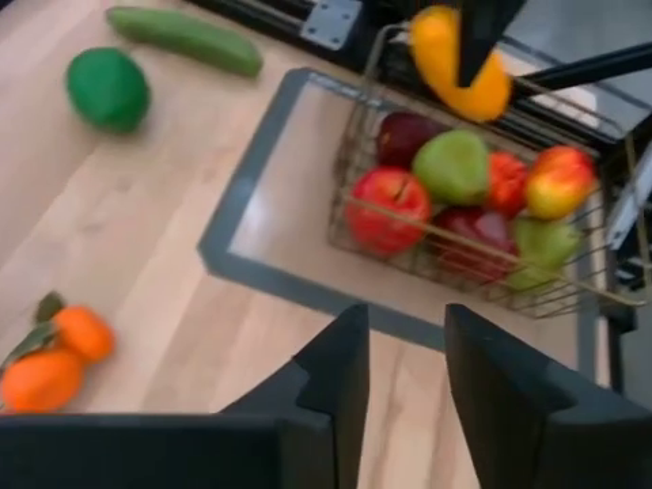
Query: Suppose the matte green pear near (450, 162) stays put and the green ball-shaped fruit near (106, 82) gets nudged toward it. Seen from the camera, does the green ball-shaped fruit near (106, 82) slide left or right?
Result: right
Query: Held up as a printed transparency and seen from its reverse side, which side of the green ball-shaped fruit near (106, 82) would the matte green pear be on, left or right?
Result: left
